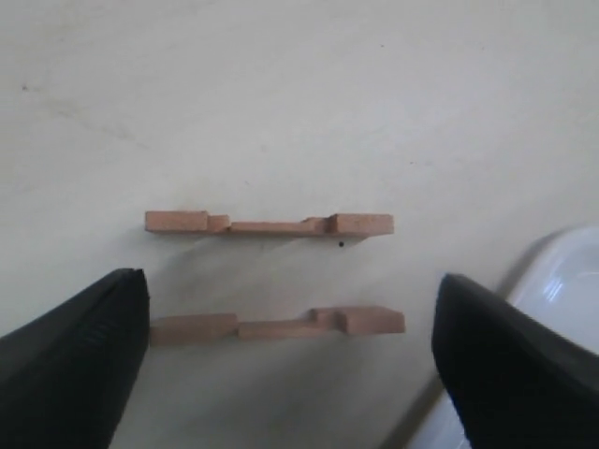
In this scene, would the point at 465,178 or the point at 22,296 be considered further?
the point at 465,178

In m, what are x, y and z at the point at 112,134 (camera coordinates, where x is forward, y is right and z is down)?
(0.159, -0.063, -0.024)

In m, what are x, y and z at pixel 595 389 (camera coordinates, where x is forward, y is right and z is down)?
(0.066, 0.043, 0.027)

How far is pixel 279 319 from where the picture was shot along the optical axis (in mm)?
157

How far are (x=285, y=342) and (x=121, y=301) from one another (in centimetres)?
6.9

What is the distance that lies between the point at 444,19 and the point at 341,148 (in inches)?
2.72

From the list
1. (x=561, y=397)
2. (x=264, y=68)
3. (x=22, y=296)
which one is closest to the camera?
(x=561, y=397)

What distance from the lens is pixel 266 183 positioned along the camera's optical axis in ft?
0.534

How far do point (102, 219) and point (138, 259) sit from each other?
18 millimetres

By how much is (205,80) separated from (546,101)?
132 mm

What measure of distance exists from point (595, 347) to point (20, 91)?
22.2 centimetres

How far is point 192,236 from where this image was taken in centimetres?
15.7

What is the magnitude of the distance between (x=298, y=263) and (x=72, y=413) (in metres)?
0.088

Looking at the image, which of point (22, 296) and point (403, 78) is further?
point (403, 78)

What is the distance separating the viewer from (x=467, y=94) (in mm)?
179

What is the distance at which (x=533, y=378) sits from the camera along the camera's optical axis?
0.254 ft

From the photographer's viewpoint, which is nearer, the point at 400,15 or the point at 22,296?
the point at 22,296

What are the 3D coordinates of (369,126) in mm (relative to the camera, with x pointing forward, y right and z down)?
(171, 27, -29)

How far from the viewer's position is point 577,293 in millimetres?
171

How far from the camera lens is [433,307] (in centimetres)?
16.4

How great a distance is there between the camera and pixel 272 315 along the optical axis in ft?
0.513

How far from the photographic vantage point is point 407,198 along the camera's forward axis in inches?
6.65

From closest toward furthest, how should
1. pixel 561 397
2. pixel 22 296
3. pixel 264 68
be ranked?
pixel 561 397 < pixel 22 296 < pixel 264 68
